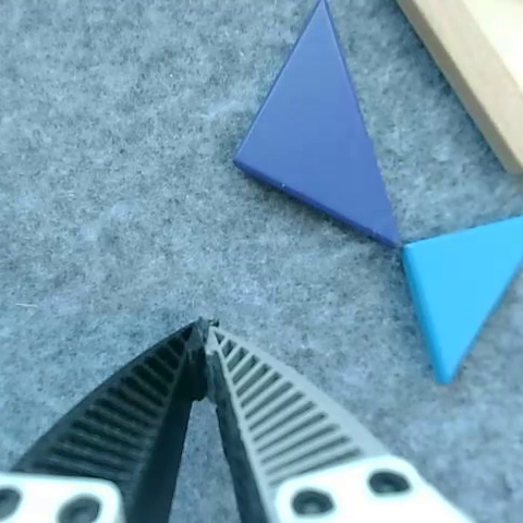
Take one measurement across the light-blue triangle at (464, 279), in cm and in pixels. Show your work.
True span ≈ 2.4 cm
Endpoints: (407, 244), (499, 300)
Apparent span = √((499 - 407)² + (300 - 244)²) = 108 px
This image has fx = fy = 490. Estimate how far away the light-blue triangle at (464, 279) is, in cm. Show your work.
Depth = focal length · true span / apparent span = 490 · 2.4 / 108 = 10.9 cm
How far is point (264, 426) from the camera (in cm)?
8.7
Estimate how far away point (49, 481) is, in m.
0.073
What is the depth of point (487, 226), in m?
0.114
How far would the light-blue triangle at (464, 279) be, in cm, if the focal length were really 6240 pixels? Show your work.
Depth = focal length · true span / apparent span = 6240 · 2.4 / 108 = 138.7 cm
